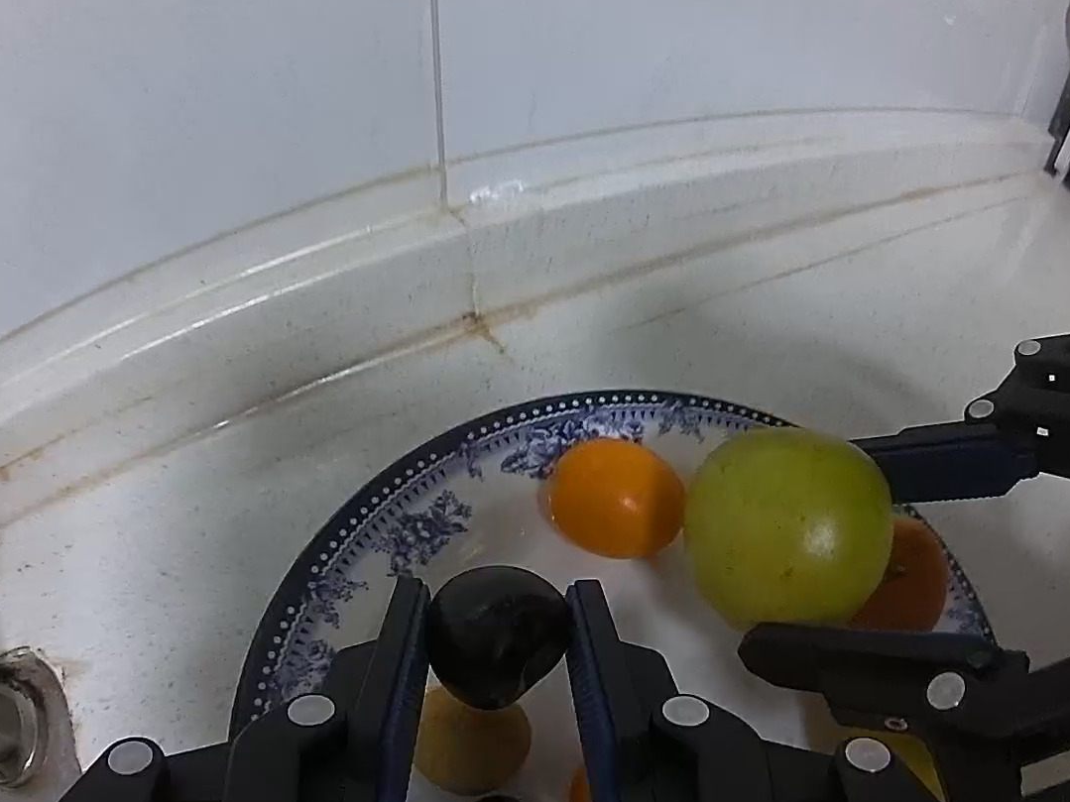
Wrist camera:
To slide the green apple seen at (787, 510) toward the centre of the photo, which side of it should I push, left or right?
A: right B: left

A: right

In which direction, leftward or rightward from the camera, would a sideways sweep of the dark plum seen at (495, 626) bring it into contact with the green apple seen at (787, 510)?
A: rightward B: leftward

A: rightward

